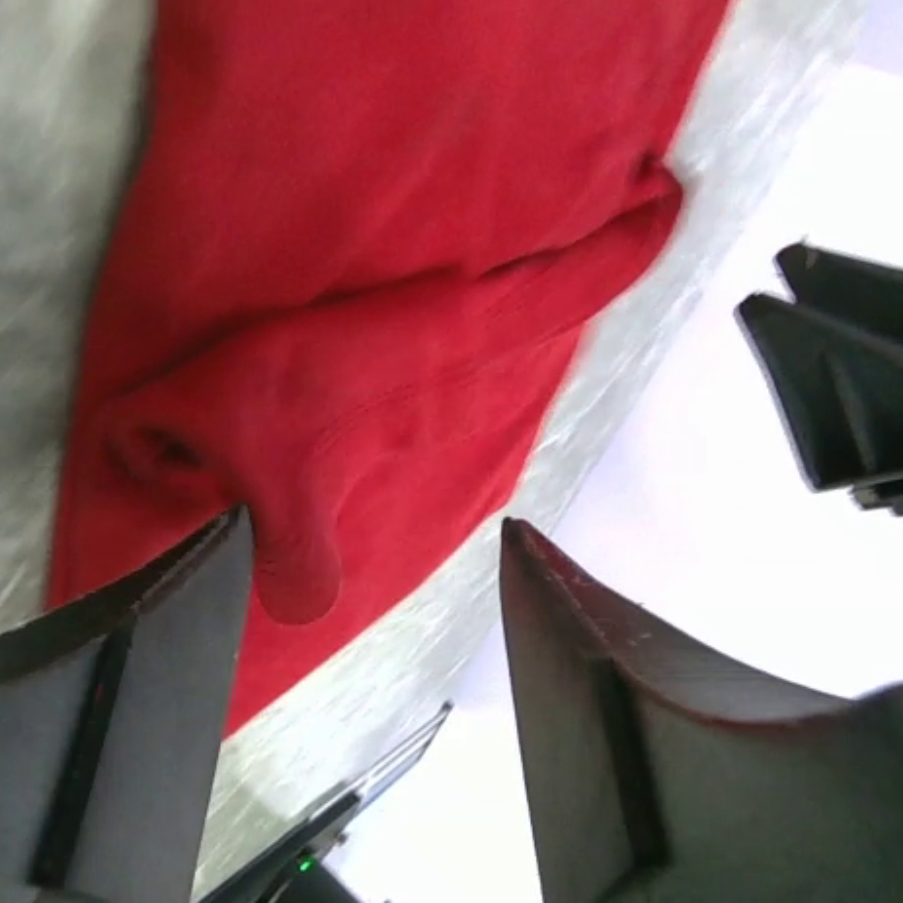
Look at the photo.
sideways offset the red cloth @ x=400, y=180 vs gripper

Right 4 mm.

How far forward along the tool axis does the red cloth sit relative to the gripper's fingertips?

About 79 mm.

